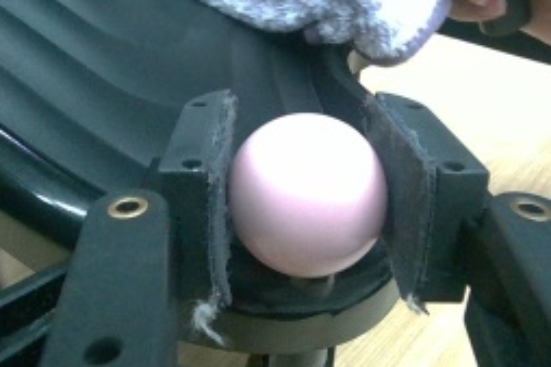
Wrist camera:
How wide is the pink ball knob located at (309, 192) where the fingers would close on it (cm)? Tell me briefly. The width of the pink ball knob located at (309, 192) is 3.0 cm.
